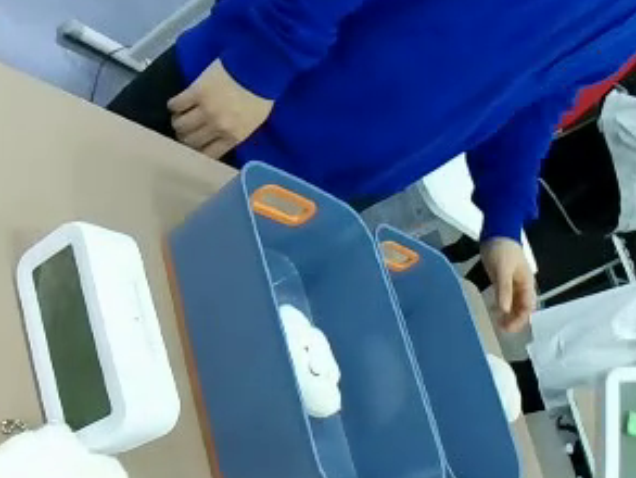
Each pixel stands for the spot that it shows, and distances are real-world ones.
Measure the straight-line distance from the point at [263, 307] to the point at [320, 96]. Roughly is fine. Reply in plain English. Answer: A straight line from the point at [263, 307] to the point at [320, 96] would be 0.34 m long.
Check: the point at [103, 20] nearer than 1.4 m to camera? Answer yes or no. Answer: no
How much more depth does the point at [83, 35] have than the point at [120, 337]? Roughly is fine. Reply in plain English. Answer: The range offset of the point at [83, 35] beyond the point at [120, 337] is 1.51 m.
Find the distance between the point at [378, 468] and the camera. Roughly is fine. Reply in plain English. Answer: The camera is separated from the point at [378, 468] by 0.69 m.
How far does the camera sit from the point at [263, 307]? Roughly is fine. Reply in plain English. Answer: The camera's distance to the point at [263, 307] comes out to 0.55 m.
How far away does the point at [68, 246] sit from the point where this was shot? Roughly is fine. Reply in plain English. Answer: In camera coordinates, the point at [68, 246] has a depth of 0.46 m.
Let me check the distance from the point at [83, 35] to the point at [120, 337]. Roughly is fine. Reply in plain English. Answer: The distance of the point at [83, 35] from the point at [120, 337] is about 1.69 m.
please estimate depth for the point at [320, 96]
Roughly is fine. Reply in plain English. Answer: The camera is separated from the point at [320, 96] by 0.82 m.
